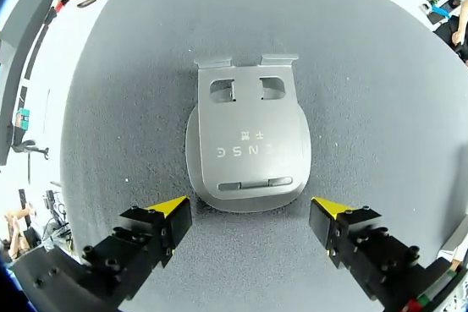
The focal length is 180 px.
Q1. how wide the metal phone stand is?
A1. About 83 millimeters

Q2. I'd like the distance from the camera to the metal phone stand.
A2. About 96 millimeters

